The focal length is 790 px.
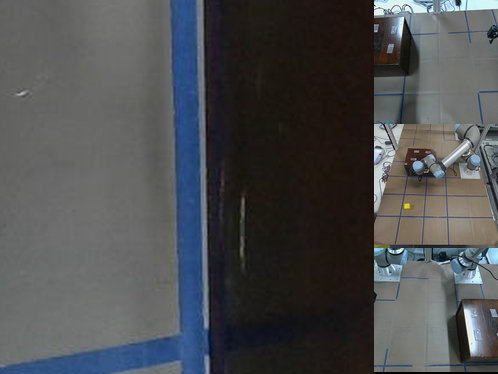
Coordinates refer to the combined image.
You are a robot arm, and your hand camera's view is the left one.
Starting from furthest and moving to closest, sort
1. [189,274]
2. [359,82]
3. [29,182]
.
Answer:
[189,274] > [29,182] > [359,82]

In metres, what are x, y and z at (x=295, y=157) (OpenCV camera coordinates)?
(0.032, -0.009, 0.244)

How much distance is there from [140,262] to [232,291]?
0.03 meters

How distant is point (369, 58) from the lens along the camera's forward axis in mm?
214

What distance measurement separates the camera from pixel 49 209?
0.866 feet

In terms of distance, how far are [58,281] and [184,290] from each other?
4.8 centimetres

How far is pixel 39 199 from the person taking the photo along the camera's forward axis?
262 millimetres

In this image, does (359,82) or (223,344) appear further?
(223,344)

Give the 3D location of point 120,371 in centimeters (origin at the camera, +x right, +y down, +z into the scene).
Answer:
(-2.4, 6.6, 28.5)

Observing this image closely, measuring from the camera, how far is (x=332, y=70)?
8.89 inches

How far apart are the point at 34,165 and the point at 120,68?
0.04 metres

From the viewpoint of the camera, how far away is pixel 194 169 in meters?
0.28

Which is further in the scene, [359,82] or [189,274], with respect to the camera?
[189,274]

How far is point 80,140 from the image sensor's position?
10.39 inches

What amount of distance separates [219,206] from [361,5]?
94 mm

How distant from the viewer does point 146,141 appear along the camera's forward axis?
0.28 meters

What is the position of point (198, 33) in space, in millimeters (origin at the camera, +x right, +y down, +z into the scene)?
(4, -54, 275)

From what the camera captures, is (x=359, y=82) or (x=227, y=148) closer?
(x=359, y=82)

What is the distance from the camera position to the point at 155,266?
0.933ft

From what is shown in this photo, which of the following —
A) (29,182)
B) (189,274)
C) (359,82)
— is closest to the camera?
(359,82)

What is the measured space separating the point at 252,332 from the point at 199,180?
5.5 centimetres

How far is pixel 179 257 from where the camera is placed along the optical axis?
0.29 metres

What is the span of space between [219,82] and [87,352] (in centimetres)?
10.5
